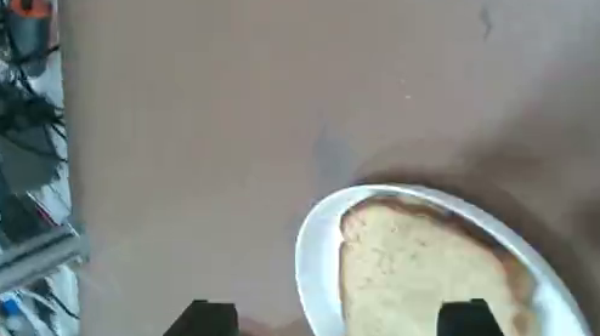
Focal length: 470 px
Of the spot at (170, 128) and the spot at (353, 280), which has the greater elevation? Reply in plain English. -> Of the spot at (170, 128) and the spot at (353, 280), the spot at (353, 280) is higher.
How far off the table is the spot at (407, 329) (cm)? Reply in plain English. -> The spot at (407, 329) is 1.8 cm above the table.
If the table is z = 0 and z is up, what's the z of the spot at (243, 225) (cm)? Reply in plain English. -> Relative to the table, the height of the spot at (243, 225) is 0.0 cm.
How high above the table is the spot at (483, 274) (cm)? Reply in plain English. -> Measured up from the table, the spot at (483, 274) is at 1.9 cm.
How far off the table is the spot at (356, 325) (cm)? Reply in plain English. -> Relative to the table, the height of the spot at (356, 325) is 2.1 cm.
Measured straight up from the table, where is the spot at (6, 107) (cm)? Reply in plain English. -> Measured up from the table, the spot at (6, 107) is at 2.5 cm.
